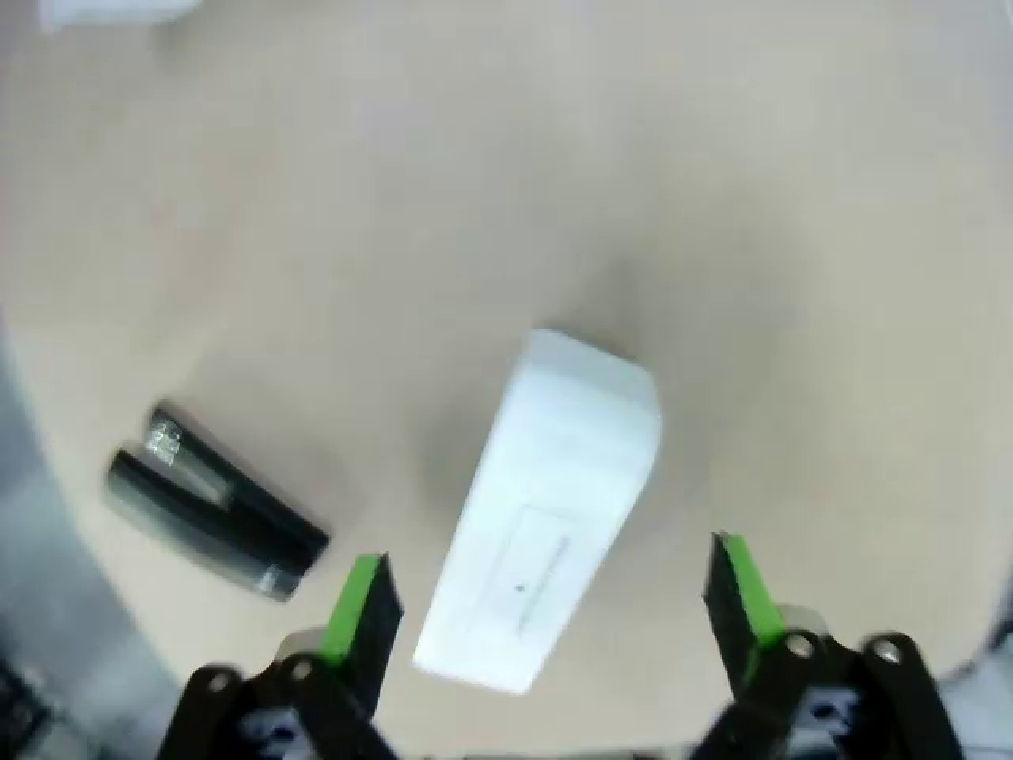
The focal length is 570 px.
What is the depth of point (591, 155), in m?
0.20
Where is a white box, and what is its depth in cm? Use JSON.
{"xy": [554, 493], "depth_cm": 16.9}
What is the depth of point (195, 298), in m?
0.24
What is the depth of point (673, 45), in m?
0.17
